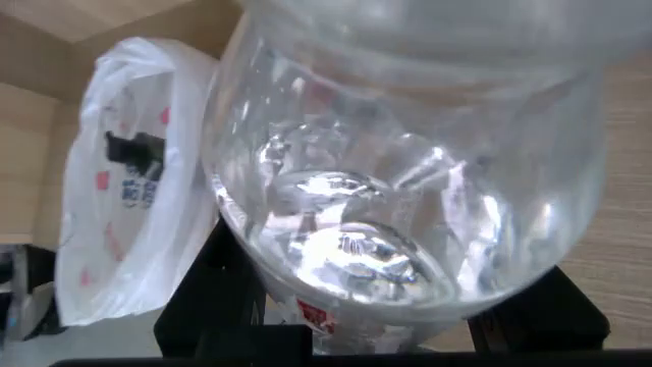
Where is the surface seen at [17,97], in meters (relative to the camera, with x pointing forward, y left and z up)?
(0.684, 0.635, 0.174)

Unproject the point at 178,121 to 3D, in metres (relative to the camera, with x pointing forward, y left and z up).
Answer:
(0.430, 0.187, 0.077)

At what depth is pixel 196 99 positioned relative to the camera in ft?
1.446

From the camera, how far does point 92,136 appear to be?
0.450 metres

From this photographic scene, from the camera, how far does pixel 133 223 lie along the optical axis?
47.5 centimetres

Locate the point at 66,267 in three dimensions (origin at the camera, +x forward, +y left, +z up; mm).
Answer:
(440, 344, -117)

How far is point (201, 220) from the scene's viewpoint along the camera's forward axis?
0.474m

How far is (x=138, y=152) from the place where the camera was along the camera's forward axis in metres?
0.436

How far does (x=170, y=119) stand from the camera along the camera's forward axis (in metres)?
0.426

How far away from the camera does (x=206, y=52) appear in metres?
0.474

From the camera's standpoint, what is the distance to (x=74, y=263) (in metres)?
0.446

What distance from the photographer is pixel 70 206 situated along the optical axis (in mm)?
443
